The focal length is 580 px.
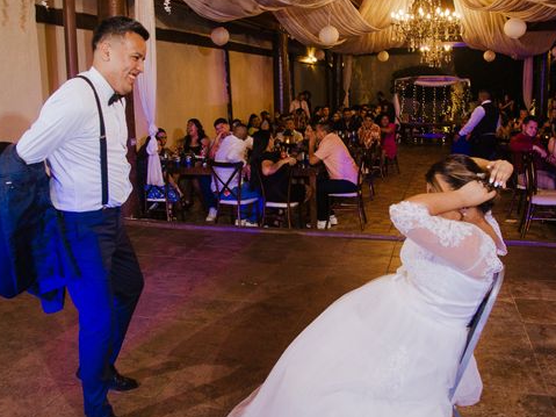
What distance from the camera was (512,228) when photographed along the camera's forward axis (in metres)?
6.43

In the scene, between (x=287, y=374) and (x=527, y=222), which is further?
(x=527, y=222)

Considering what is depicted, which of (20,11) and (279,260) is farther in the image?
(20,11)

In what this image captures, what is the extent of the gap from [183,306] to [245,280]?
63 centimetres

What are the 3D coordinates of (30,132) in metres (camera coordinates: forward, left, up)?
(2.18, 0.94, 0.29)

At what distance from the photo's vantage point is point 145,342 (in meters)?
3.36

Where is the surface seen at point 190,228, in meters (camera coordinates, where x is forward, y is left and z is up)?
(6.00, 0.90, -0.20)

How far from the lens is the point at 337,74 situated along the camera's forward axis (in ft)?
65.1

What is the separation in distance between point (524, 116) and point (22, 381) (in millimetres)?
10046

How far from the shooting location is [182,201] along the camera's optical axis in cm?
723

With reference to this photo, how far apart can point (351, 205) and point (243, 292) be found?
417cm

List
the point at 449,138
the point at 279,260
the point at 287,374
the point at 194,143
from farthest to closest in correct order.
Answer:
1. the point at 449,138
2. the point at 194,143
3. the point at 279,260
4. the point at 287,374

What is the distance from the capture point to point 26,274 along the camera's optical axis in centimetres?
240

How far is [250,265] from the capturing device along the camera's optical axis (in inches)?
187

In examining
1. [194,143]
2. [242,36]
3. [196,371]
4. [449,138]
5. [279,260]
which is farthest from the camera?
[449,138]

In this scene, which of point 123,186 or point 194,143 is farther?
point 194,143

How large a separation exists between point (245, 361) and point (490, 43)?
10.0 metres

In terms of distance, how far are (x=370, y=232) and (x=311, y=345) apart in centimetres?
405

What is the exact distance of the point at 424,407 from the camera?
1968 mm

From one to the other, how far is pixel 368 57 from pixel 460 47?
3.34m

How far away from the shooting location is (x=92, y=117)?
2.28 metres

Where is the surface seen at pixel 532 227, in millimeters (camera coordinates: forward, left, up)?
(6571, -2844, -204)

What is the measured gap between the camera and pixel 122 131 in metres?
2.46
